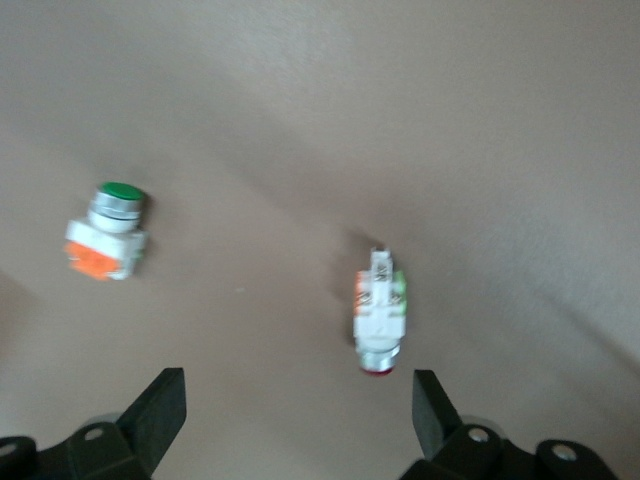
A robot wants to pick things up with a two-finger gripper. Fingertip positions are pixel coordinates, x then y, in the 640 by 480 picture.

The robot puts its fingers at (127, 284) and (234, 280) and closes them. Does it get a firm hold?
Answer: No

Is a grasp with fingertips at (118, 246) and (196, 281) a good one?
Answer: No

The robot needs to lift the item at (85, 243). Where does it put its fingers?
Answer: [[79, 210], [156, 243]]

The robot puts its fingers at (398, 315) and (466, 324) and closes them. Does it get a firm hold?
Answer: No

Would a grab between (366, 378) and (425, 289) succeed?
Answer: No

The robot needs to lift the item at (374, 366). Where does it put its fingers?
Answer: [[341, 305], [415, 308]]

